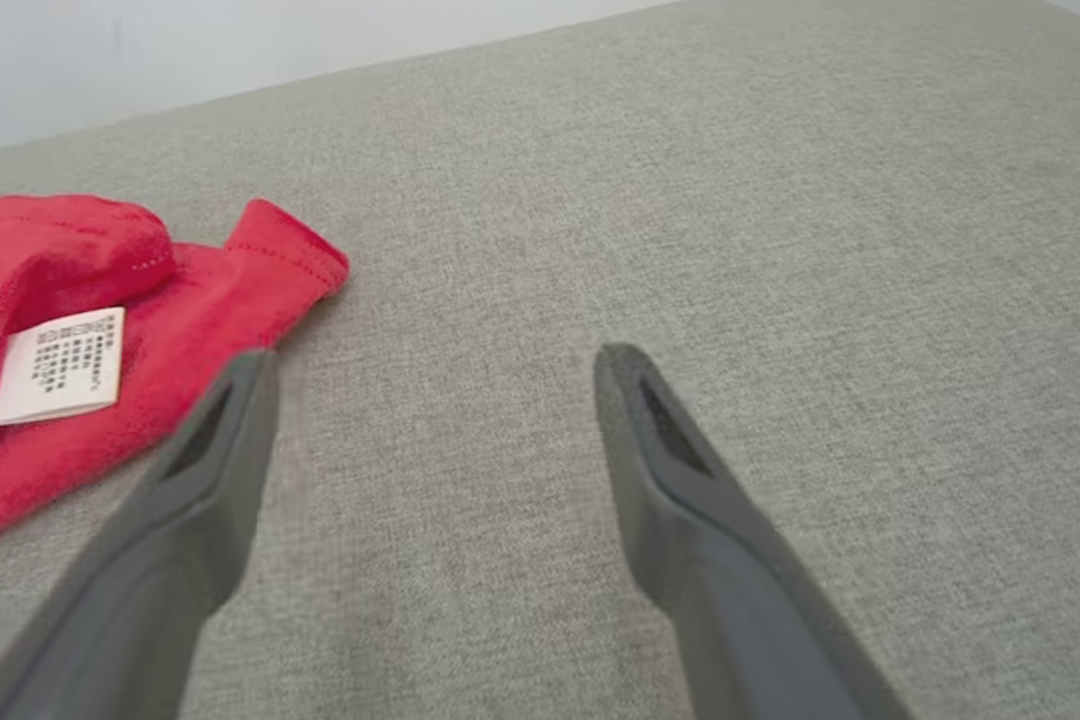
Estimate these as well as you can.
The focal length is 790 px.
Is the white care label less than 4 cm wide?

yes

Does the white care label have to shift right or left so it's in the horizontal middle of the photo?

right

